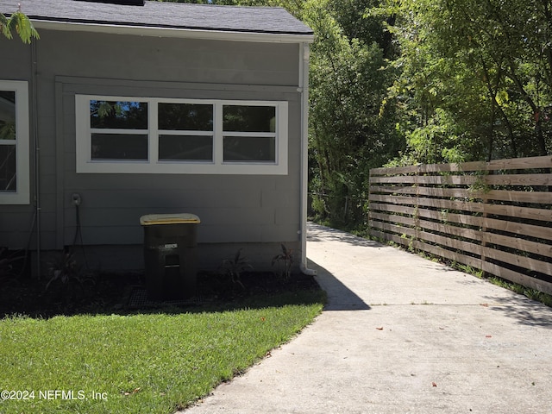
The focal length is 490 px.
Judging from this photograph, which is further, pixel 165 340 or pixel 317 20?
pixel 317 20

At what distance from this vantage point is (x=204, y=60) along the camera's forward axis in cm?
760

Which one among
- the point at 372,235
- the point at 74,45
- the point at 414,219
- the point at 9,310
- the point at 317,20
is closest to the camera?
the point at 9,310

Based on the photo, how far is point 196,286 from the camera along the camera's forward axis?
684 centimetres

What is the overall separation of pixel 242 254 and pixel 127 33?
3.76 meters

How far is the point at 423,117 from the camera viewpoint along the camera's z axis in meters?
11.9

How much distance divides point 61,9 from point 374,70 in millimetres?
10147

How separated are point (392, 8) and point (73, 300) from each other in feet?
25.4

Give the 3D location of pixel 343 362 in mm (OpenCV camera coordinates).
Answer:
(592, 1360, 4293)

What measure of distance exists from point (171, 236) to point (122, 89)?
2590 mm

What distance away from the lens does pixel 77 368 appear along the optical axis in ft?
12.8

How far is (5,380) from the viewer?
11.9 ft

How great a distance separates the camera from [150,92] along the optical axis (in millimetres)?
7469

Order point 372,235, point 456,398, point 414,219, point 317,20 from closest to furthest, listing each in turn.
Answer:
point 456,398 → point 414,219 → point 372,235 → point 317,20

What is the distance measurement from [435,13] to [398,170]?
4.24m

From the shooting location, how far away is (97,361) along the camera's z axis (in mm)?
4055

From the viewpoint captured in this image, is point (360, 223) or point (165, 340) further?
point (360, 223)

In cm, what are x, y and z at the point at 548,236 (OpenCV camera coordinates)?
(341, 37, 615)

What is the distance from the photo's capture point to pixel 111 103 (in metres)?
7.42

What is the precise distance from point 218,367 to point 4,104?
563 cm

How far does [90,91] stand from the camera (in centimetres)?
733

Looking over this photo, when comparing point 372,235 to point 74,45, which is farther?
point 372,235

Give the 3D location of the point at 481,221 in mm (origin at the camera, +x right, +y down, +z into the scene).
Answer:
(3238, 224, 7734)
